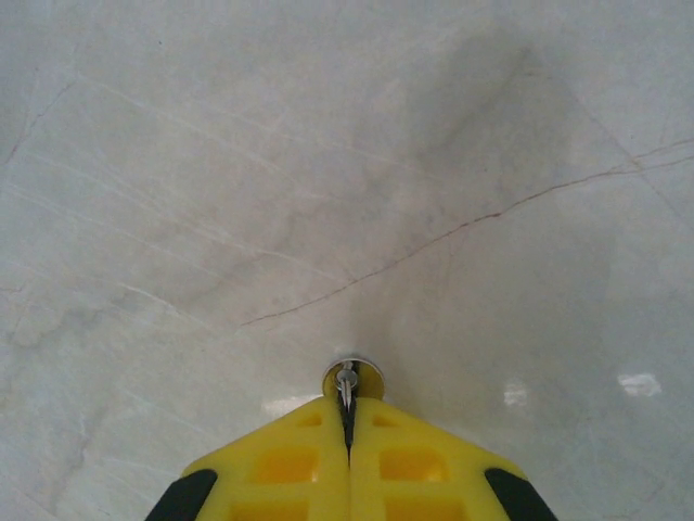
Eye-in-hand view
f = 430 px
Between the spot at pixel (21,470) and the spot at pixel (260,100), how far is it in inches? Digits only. 6.2
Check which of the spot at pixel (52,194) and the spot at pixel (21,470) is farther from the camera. spot at pixel (21,470)
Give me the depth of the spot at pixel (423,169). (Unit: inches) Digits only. 3.1
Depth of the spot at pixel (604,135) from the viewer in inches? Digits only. 2.7
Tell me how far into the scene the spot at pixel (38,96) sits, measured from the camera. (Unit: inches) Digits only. 3.8
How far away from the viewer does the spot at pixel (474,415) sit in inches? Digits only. 3.6
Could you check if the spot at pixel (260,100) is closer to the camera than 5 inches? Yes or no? yes
